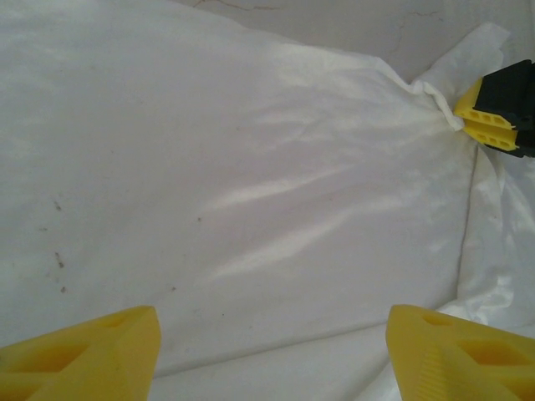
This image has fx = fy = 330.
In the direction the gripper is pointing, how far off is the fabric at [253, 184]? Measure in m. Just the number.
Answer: 0.147
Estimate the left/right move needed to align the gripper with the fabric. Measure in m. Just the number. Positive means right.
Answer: -0.013
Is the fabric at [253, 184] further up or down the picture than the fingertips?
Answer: up
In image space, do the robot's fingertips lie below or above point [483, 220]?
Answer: below
